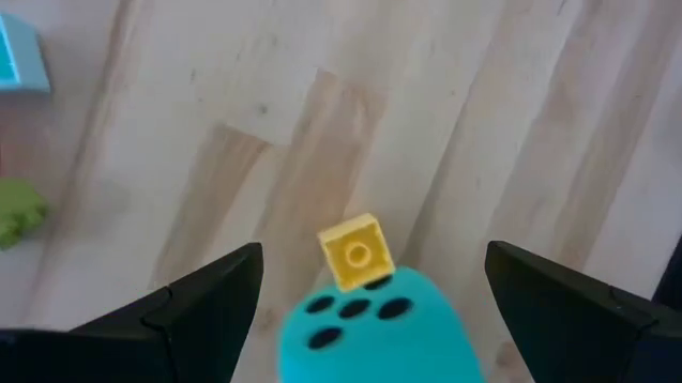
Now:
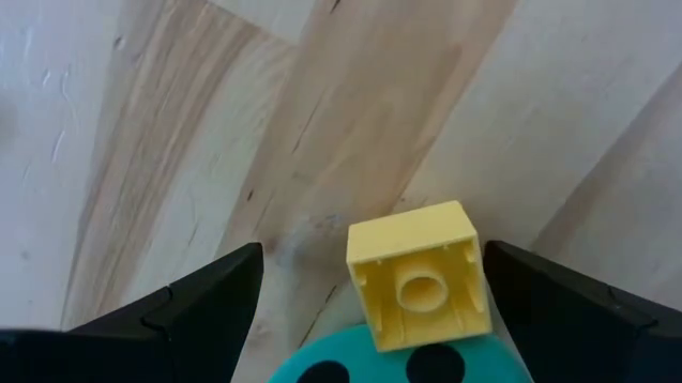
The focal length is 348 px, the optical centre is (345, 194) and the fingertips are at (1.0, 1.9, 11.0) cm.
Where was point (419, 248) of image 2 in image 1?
[354, 230]
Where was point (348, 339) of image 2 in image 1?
[329, 289]
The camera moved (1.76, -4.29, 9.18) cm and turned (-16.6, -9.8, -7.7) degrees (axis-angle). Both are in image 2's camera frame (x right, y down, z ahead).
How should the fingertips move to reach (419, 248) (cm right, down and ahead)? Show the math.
In image 1: (354, 230)
Lens distortion: small
With the camera's turn undone = (354, 230) rotated by (16.6, 9.8, 7.7) degrees = (417, 133)
Shift in y = 133 - 248 = -115 px
Pixels from centre = 133 - 194 = -61 px
Depth = (focal length * move down - pixels from centre * move ahead) / shift = (348 * (-4.29) - (-61) * 9.18) / (-115) = (-1492.92 - (-559.98)) / (-115) = -932.94 / (-115) = 8.1 cm
Right of the camera = (x - centre x) * depth / focal length = (419 - 345) * 8.1 / 348 = 1.7 cm
Down from the camera = (y - centre y) * depth / focal length = (248 - 194) * 8.1 / 348 = 1.3 cm
Offset = (right, down, depth) - fingertips = (1.7, 1.3, 8.1) - (1.0, 1.9, 11.0) = (0.7, -0.6, -2.9) cm
Between the fingers? maybe
